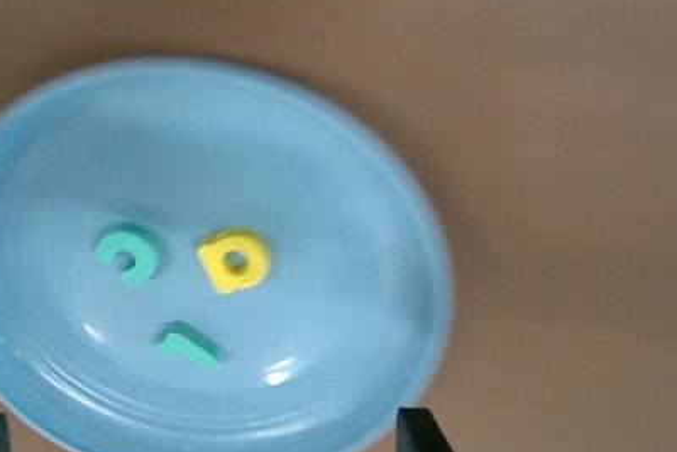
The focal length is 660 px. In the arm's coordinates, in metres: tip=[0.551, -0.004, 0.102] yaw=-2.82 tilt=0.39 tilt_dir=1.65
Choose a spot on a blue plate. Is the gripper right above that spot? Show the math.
Blue plate: pixel (173, 381)
Spot straight below the gripper: (248, 211)
Offset right in the image ≈ -0.036 m
Offset up in the image ≈ -0.090 m
Image right, in the arm's axes = (cos(yaw), sin(yaw)) = (cos(-2.82), sin(-2.82)) = (-0.949, -0.316)
Image up, in the arm's axes = (-sin(yaw), cos(yaw)) = (0.316, -0.949)
Move = offset right × image right + offset up × image up = -0.036 × (-0.949, -0.316) + (-0.090) × (0.316, -0.949) = (0.006, 0.097) m
Target = tip + move = (0.551, -0.004) + (0.006, 0.097) = (0.557, 0.093) m
Distance to move = √(0.006² + 0.097²) = 0.097 m
Lined up (within 0.02 m)? 0.097 ≥ 0.02, so no
